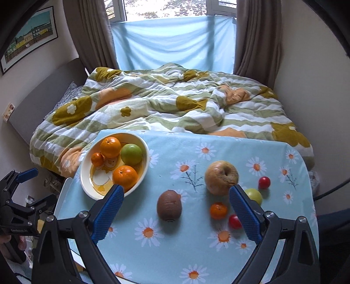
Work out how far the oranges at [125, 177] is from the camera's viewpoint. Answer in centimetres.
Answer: About 25.6 cm
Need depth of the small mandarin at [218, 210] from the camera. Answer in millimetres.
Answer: About 225 mm
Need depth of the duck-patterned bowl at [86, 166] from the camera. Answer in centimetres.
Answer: About 30.8 cm
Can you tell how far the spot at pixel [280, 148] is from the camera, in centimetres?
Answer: About 32.5 cm
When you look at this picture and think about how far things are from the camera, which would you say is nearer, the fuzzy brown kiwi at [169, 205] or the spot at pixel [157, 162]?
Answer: The fuzzy brown kiwi at [169, 205]
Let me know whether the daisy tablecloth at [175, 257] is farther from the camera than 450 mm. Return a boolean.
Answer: False
